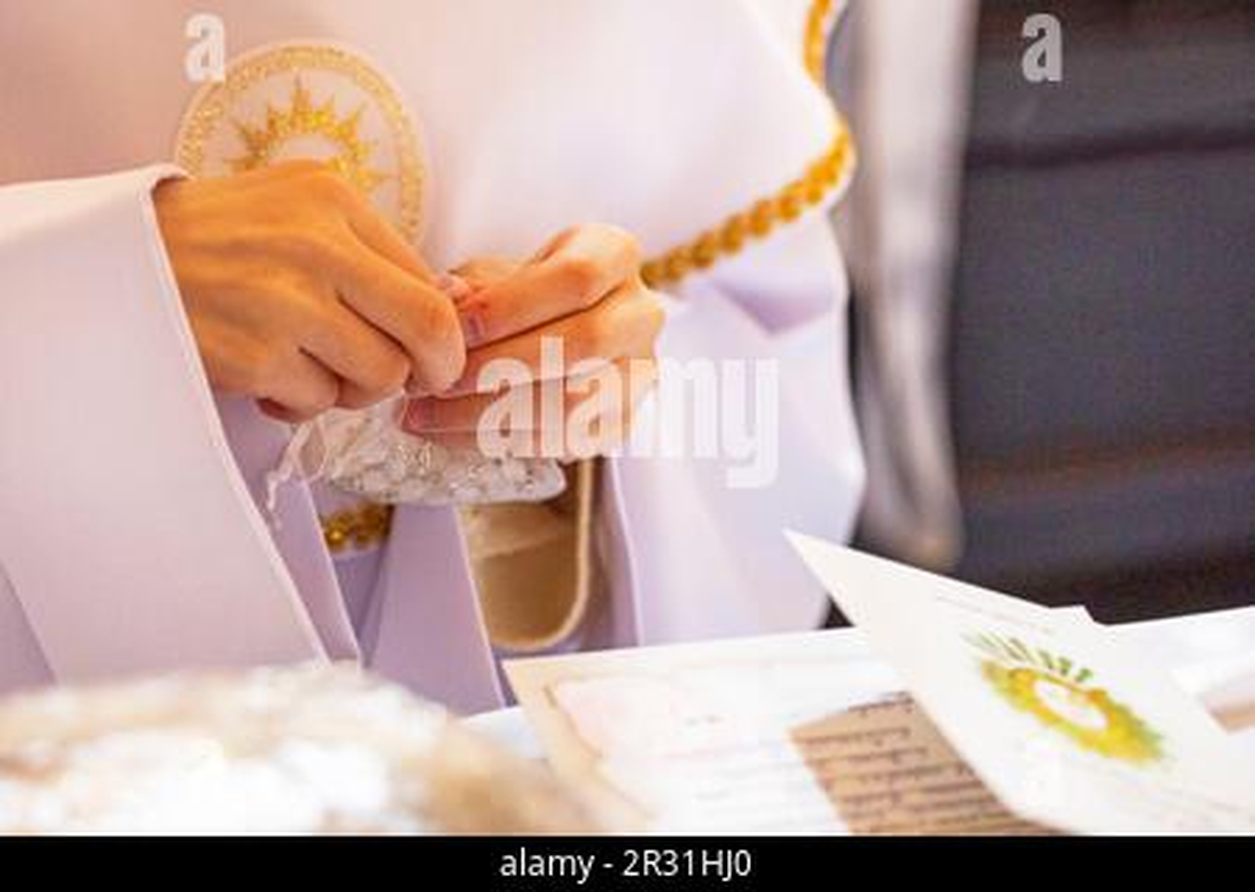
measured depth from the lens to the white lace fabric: 112 cm
